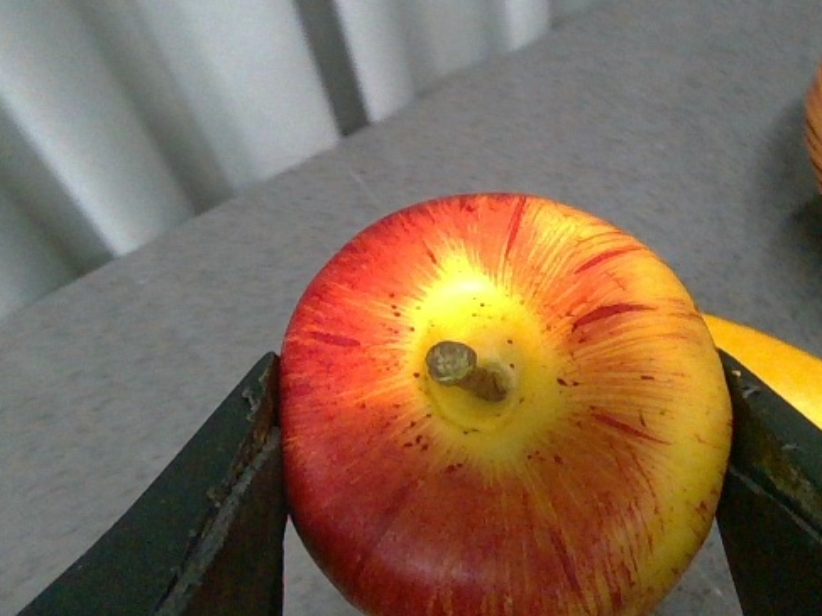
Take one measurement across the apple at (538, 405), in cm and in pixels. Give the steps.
Actual size ≈ 5.5 cm
Opposite edges: (281, 405), (729, 405)
Apparent size = 729 − 281 = 448 px
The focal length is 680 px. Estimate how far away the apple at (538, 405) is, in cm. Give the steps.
Depth = focal length × actual size ÷ apparent size = 680 × 5.5 ÷ 448 = 8.3 cm
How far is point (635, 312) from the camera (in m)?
0.086
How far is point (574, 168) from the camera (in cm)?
38.3
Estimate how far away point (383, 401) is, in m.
0.085
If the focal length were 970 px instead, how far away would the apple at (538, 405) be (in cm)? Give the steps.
Depth = focal length × actual size ÷ apparent size = 970 × 5.5 ÷ 448 = 11.9 cm
